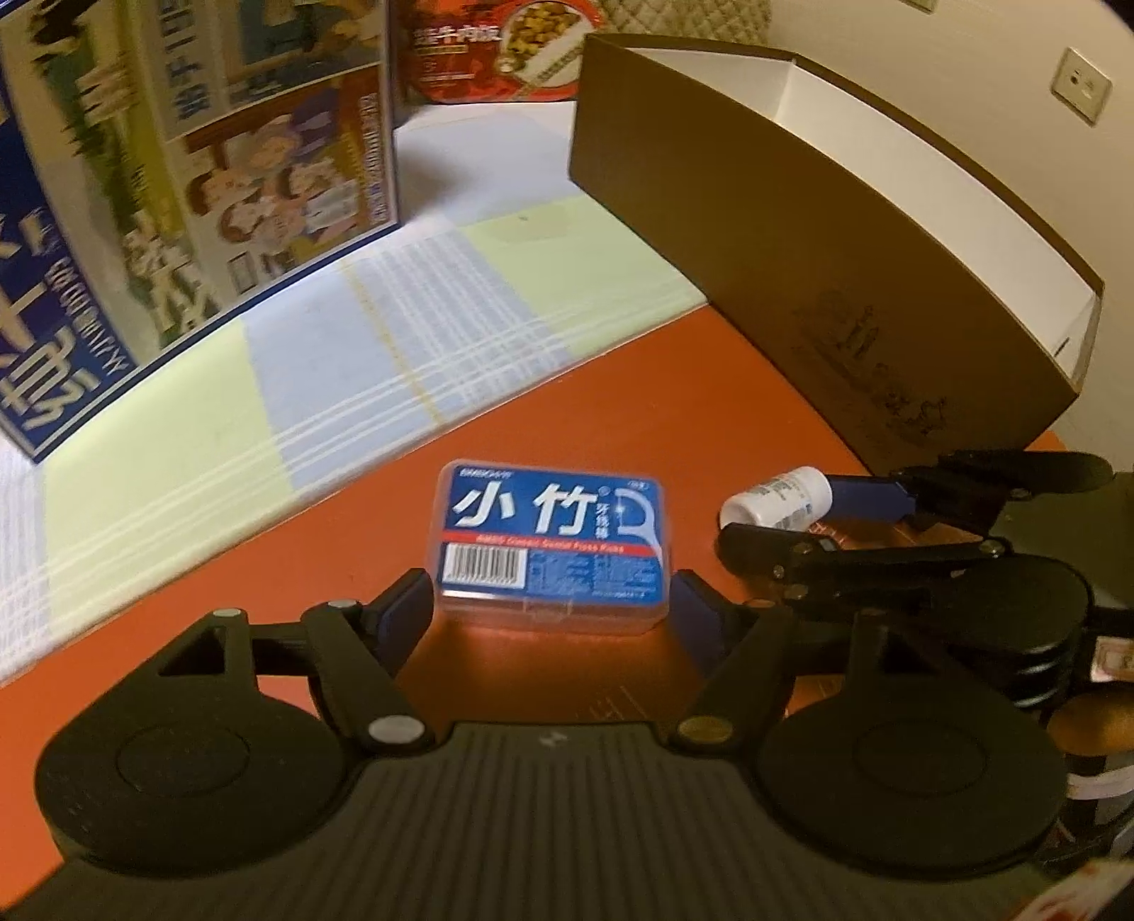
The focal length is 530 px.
Measured point to point, the small white bottle at <793, 500> and the blue label at <553, 535> are 9.8cm apart.
Measured from the camera, the blue label at <553, 535> is 17.5cm away.
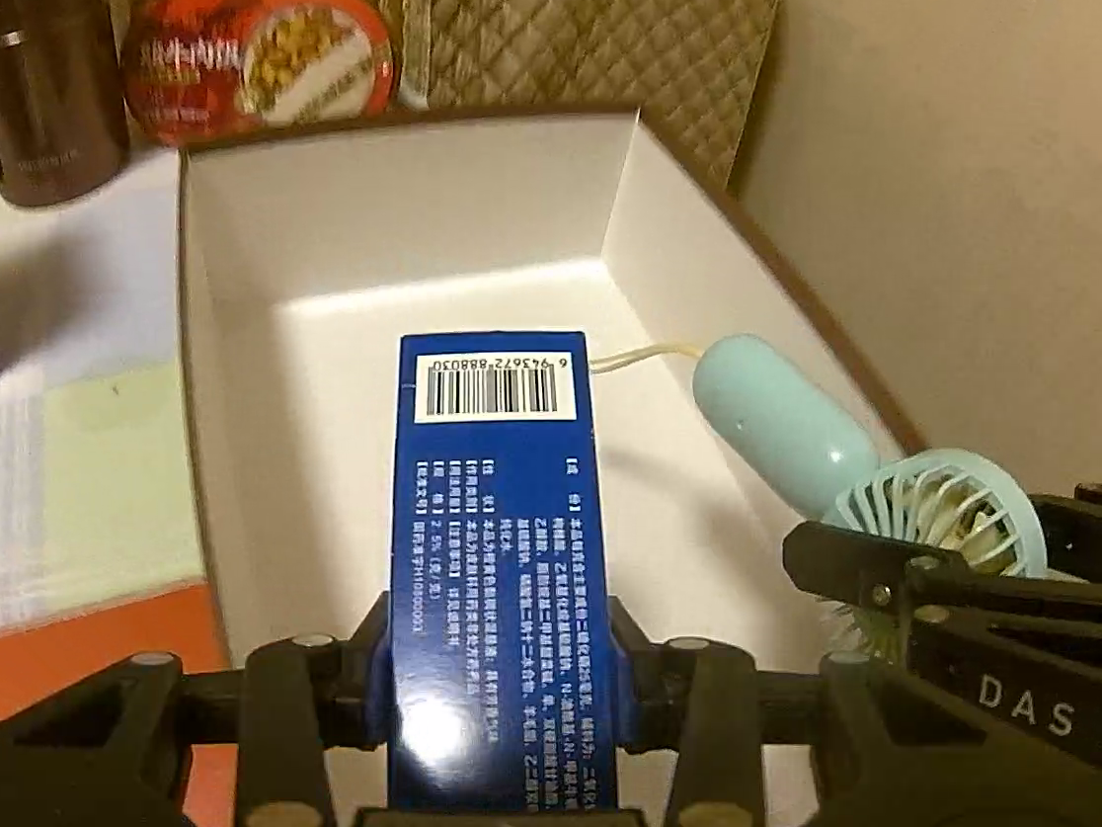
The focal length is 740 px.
Measured from the camera, the barcode at <463, 385> is 13.8cm away.
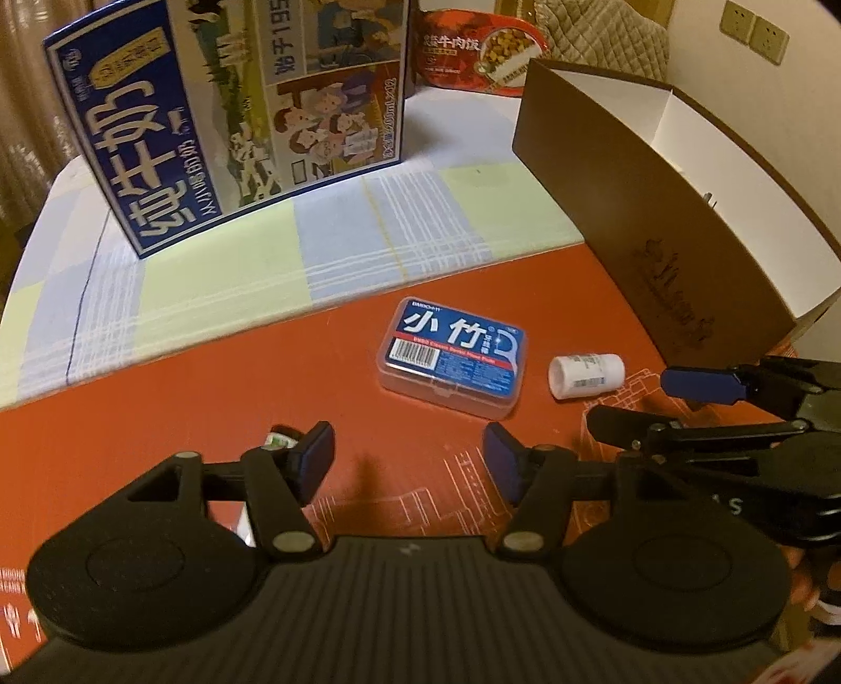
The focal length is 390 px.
Measured from the camera, the blue label at <442, 343> is 22.6cm away.
